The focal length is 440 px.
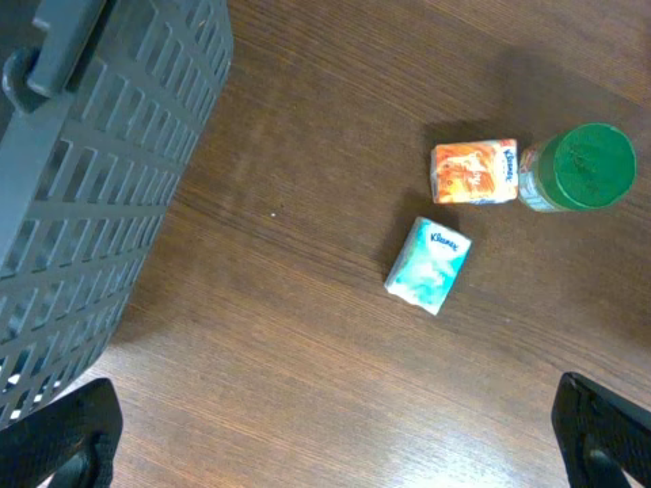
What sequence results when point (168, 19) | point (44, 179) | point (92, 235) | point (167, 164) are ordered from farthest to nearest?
1. point (167, 164)
2. point (92, 235)
3. point (168, 19)
4. point (44, 179)

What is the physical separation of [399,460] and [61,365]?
30.8 centimetres

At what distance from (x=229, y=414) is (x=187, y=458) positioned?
60 millimetres

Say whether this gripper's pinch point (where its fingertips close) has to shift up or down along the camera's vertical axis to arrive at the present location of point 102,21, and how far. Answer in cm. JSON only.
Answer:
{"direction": "up", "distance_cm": 11.9}

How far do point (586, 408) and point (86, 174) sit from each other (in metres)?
0.224

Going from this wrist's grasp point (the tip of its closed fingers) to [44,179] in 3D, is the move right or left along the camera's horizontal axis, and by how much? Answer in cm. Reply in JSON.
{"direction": "left", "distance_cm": 11.8}

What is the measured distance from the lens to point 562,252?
1.369ft

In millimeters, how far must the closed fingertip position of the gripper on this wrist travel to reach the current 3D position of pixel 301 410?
354

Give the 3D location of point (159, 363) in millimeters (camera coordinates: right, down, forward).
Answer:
(-158, 115, 425)

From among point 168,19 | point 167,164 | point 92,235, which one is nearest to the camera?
point 168,19

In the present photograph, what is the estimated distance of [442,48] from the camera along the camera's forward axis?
0.412m

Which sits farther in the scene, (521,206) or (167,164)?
(521,206)

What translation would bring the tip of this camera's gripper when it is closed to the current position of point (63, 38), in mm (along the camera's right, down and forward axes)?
(-94, -105, 60)

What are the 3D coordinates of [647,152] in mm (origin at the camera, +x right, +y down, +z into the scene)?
(313, -89, 413)

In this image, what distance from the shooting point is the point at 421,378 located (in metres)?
0.423

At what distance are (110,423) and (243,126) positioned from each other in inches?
13.98

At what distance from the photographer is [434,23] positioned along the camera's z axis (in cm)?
41.2

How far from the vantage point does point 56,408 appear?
0.261 feet

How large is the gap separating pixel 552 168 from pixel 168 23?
28.2cm

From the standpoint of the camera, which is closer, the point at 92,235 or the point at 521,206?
the point at 92,235

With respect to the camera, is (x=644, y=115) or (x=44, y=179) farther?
(x=644, y=115)

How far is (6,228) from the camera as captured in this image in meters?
0.175

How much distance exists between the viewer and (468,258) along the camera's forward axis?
0.418 meters

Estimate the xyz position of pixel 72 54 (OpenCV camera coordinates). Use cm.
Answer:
(-9.0, -6.7, 15.8)

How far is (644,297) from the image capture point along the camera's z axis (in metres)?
0.418

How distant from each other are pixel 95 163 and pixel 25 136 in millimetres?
52

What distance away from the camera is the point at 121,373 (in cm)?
42.5
